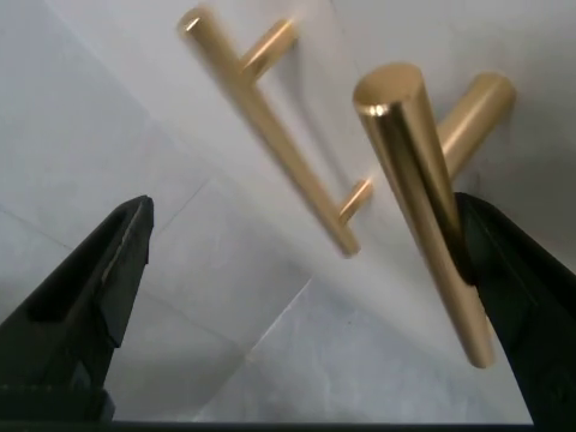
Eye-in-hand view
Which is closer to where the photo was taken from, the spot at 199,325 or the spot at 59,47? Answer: The nearer one is the spot at 59,47.
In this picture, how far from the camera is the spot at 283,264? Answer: Depth: 79.1 centimeters.
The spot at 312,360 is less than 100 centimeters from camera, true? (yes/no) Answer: yes
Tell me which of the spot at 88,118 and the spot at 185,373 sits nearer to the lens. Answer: The closer one is the spot at 88,118.
